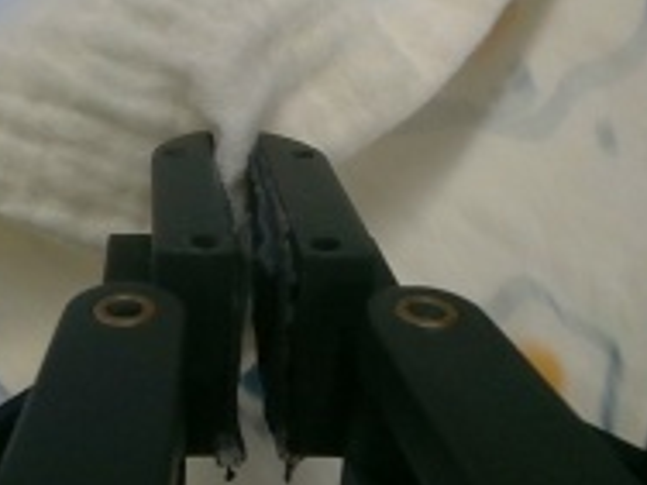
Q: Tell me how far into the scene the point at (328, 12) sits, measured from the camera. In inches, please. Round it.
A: 5 inches
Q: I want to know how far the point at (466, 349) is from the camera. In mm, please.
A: 74 millimetres
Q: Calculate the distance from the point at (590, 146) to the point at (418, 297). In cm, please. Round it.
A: 9 centimetres
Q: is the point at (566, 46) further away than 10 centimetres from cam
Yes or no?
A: yes
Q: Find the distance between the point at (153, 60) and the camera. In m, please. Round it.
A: 0.11 metres
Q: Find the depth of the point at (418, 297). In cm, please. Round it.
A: 8 centimetres
